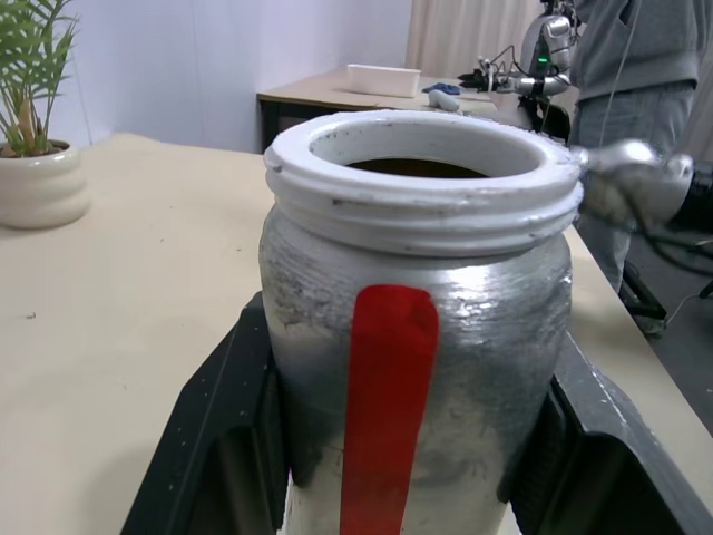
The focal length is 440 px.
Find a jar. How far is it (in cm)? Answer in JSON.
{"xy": [464, 367], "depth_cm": 5.6}
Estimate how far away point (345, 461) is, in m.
0.063
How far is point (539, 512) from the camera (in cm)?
6.4
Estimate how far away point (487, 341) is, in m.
0.055
